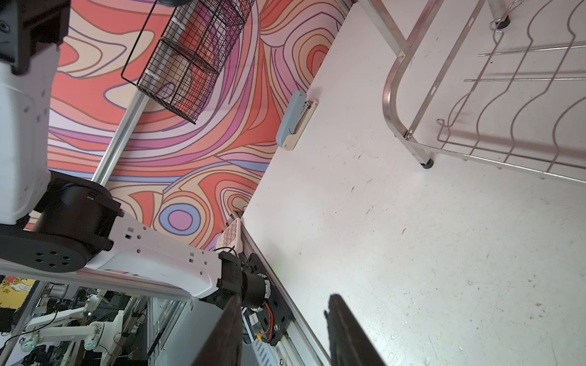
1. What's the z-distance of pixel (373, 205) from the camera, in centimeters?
42.7 cm.
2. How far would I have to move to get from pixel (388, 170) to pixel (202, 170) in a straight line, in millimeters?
515 mm.
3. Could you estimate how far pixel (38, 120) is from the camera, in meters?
0.201 m.
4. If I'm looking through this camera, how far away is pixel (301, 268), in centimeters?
49.3 cm.
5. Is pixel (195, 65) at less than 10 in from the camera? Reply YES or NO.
NO.
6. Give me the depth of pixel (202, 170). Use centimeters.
70.2 cm.
